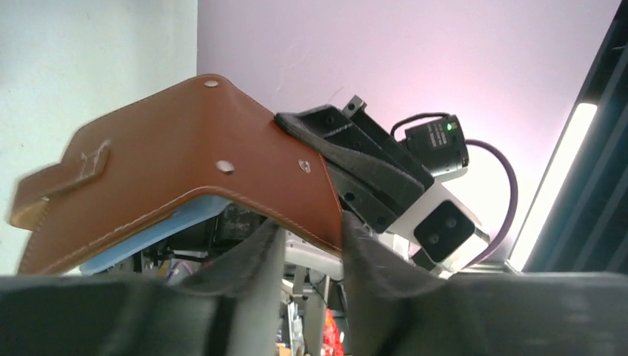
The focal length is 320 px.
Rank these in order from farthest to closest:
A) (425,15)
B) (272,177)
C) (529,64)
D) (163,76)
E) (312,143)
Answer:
(529,64), (425,15), (163,76), (312,143), (272,177)

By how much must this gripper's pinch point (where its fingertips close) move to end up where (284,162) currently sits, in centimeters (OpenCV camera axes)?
(-1.4, -2.6, 0.6)

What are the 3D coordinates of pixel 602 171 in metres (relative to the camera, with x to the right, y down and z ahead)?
(1.373, -0.036, 1.509)

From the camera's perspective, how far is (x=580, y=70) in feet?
2.49

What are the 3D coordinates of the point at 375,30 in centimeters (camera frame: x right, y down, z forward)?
(13.0, -32.1, 68.6)

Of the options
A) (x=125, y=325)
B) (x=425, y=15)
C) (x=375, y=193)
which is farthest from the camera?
(x=425, y=15)

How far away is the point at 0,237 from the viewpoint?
0.572 ft

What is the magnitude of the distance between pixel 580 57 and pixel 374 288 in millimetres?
971

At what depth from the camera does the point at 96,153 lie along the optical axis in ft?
0.43

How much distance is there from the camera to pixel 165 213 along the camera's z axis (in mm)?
103

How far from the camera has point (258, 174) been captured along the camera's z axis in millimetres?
131

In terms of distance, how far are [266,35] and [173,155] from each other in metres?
0.62

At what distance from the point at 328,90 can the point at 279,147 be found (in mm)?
593

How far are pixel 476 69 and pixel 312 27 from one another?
15.31 inches

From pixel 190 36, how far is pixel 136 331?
1.974 feet

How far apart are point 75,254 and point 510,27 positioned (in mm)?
874

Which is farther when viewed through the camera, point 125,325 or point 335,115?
point 335,115

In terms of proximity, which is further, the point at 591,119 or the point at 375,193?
the point at 591,119

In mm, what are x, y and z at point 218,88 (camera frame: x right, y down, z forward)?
(-50, -46, 162)

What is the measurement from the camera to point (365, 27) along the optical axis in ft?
2.24

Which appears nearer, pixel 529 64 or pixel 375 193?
pixel 375 193

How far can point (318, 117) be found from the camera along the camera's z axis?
9.17 inches

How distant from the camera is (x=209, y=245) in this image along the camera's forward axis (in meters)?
0.44

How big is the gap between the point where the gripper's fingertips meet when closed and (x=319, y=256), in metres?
0.39

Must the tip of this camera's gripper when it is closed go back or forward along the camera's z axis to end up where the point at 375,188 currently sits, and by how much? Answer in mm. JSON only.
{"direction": "forward", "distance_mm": 85}

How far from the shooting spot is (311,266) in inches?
20.94

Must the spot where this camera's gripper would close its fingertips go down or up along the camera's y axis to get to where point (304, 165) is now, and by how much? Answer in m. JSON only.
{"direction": "up", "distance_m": 0.025}
